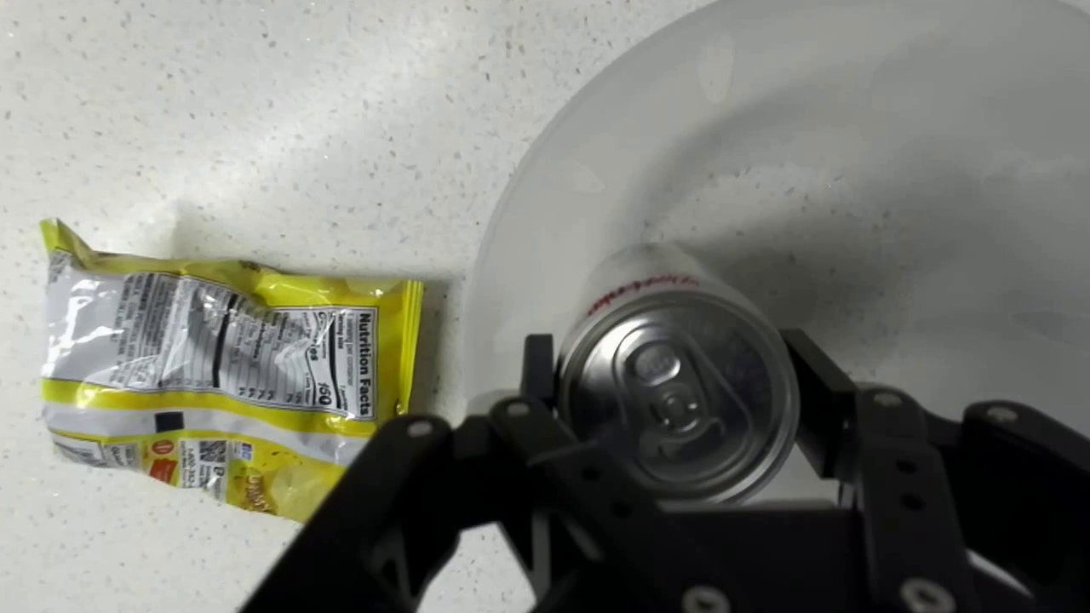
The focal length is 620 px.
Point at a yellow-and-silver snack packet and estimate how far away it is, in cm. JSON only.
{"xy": [229, 366], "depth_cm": 23.6}
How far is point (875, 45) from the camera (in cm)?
22.6
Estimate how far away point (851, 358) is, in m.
0.253
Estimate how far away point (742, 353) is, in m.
0.144
